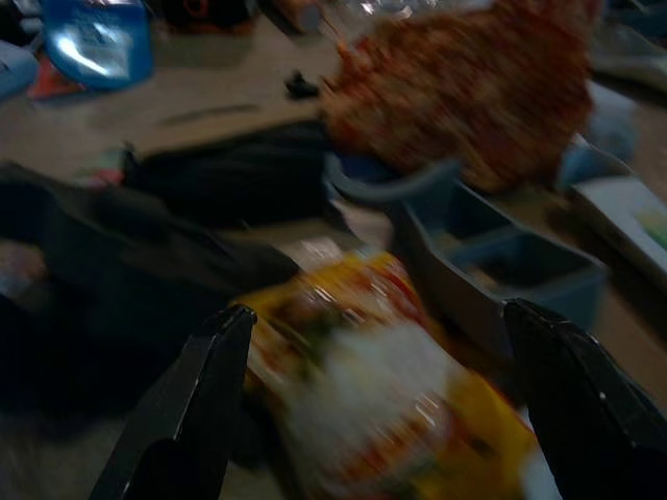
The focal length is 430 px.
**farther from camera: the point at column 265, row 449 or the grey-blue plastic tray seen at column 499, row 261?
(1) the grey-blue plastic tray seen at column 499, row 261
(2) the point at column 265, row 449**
1

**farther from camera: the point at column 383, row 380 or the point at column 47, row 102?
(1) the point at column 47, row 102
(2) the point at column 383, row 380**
1

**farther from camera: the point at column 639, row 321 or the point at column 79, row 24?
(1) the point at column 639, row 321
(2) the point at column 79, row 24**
2

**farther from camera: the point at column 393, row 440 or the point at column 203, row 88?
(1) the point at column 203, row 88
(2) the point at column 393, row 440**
1

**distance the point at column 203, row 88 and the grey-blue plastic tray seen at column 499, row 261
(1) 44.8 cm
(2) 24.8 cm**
2

